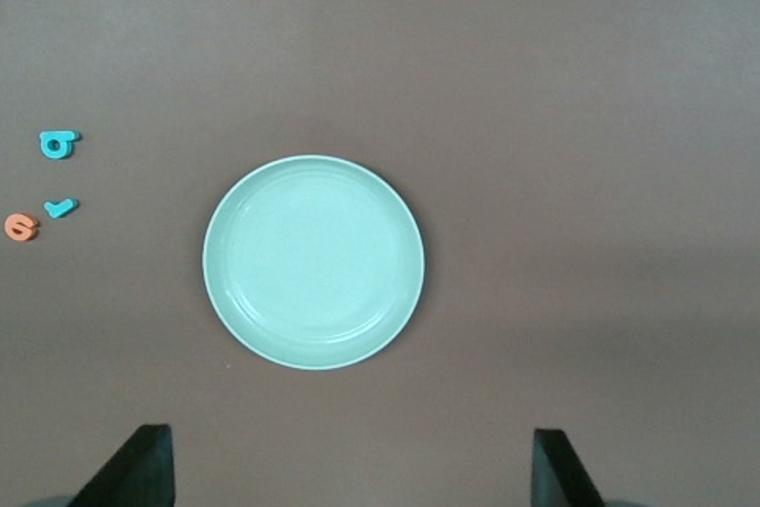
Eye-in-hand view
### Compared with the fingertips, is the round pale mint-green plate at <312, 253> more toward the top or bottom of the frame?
top

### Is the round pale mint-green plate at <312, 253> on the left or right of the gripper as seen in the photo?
left

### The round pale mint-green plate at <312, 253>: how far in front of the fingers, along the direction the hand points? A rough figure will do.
approximately 406 mm

